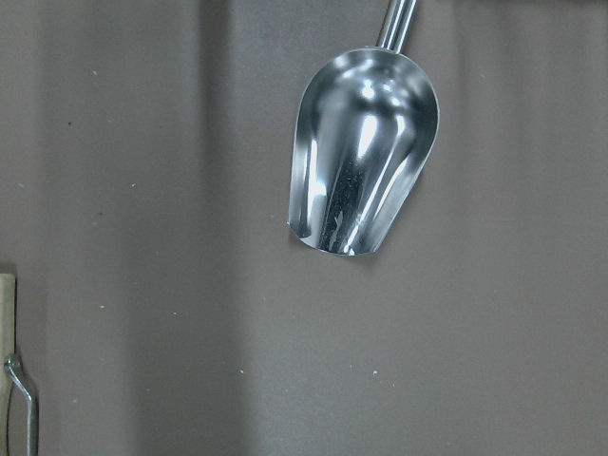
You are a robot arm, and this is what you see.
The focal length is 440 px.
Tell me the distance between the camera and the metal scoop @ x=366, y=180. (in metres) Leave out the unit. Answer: 0.32
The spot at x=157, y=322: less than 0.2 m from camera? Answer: no
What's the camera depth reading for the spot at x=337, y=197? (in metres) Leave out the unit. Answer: 0.32
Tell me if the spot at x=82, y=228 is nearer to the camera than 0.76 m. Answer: yes
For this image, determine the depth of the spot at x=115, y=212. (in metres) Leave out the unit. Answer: 0.34
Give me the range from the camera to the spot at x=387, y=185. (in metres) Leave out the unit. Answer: 0.31
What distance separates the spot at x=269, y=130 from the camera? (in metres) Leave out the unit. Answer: 0.34
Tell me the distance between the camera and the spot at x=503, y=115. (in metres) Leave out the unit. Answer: 0.34
